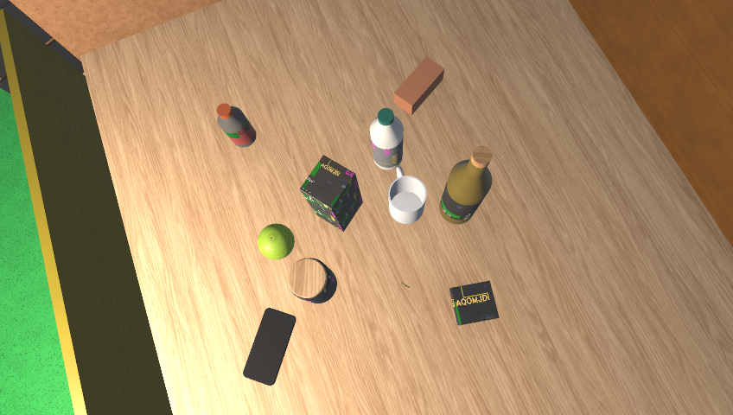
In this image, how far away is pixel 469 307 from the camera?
88.3 centimetres

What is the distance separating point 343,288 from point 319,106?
432 millimetres

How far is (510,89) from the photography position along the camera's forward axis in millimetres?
1034

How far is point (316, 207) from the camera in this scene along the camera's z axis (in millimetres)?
869

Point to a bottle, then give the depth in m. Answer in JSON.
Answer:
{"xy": [236, 125], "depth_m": 0.948}

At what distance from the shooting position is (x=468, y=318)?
0.877 metres

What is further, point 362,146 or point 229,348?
point 362,146

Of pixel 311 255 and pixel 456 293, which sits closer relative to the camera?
pixel 456 293

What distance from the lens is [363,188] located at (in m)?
0.992

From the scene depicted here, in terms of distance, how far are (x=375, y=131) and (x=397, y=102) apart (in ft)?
0.672

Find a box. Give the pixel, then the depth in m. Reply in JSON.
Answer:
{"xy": [333, 193], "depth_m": 0.793}

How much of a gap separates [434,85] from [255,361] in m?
0.719

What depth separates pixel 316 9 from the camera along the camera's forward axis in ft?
3.701

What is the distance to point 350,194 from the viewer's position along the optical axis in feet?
2.781

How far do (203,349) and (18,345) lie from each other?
1.237 m

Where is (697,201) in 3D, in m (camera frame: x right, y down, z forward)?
(0.701, -0.014, 0.937)

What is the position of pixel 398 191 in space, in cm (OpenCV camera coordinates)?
(7.1, -3.5, 96.7)

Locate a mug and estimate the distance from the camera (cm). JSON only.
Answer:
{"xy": [406, 198], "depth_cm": 97.6}

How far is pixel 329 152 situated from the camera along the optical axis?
1021mm

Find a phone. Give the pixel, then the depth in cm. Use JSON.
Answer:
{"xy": [269, 347], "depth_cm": 90.6}

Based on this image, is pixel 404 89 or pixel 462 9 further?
pixel 462 9
